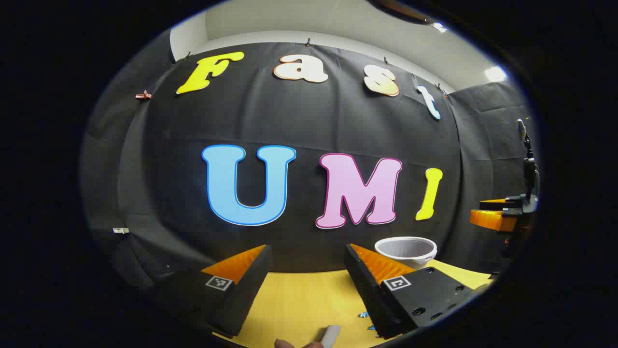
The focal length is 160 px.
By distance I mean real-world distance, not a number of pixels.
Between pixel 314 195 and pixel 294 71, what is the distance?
14.71 inches

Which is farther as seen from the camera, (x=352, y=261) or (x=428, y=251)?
(x=428, y=251)

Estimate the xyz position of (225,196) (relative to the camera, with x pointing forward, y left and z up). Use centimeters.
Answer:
(29.8, 18.0, -4.9)

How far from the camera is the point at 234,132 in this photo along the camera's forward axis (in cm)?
30.4

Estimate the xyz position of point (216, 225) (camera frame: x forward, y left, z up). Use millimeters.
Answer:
(305, 219, -131)

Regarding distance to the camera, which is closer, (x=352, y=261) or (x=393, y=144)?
(x=352, y=261)

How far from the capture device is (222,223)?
305 mm

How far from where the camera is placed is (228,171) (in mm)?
298

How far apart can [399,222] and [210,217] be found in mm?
491

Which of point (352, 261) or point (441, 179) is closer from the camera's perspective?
point (352, 261)

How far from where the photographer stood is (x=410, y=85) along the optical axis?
1.257 feet

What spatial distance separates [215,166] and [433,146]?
62.8 cm

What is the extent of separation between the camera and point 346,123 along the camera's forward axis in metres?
0.331

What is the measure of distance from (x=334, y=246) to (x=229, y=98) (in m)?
0.498

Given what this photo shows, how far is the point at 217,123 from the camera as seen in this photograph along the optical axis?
299 millimetres

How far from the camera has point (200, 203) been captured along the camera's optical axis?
29.9 cm

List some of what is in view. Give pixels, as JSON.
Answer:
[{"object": "desk", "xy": [299, 302]}]

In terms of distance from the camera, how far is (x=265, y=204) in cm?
30.9
